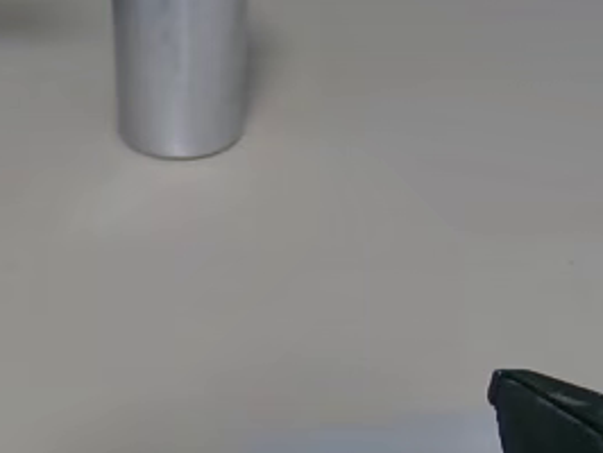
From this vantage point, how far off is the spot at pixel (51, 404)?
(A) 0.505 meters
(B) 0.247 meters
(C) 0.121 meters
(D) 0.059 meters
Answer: B
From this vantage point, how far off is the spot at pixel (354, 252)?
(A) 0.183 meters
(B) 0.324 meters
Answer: B
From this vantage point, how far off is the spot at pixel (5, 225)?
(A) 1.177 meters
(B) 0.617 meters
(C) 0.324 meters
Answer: C
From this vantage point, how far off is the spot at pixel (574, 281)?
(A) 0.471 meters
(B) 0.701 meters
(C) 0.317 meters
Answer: C
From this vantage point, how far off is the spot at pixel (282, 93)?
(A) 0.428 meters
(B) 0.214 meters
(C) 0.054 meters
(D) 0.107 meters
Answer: A
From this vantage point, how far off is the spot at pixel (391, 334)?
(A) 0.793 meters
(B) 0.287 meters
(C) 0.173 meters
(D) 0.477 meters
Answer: B
